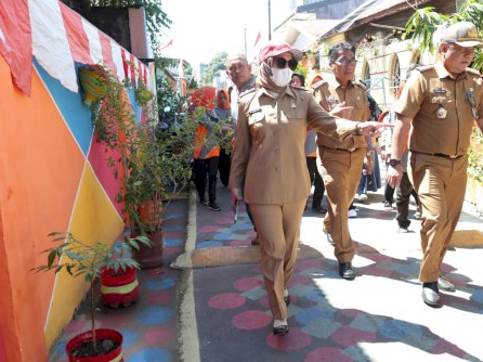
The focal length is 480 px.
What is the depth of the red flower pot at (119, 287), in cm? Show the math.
Endpoints: (112, 268), (112, 308)
Real size ≈ 31.0 cm
Size in pixels = 308 − 268 = 40 px
Depth = focal length × real size ÷ size in pixels = 480 × 31.0 ÷ 40 = 372.0 cm
